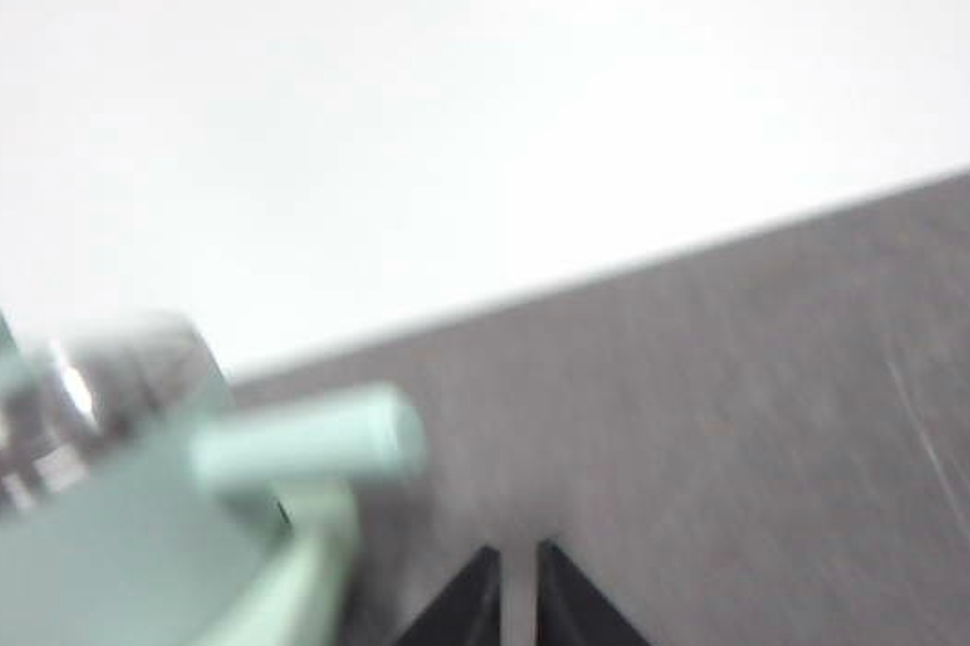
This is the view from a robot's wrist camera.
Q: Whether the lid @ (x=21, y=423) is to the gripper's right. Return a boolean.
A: false
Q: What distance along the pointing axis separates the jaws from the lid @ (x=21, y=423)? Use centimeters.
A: 18.4 cm more.
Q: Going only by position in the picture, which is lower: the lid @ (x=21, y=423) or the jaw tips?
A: In the picture, the jaw tips appear lower than the lid @ (x=21, y=423).
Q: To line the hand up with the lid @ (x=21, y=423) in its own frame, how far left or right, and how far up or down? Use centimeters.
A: It's 18.8 cm left and 6.0 cm down in the gripper's frame.
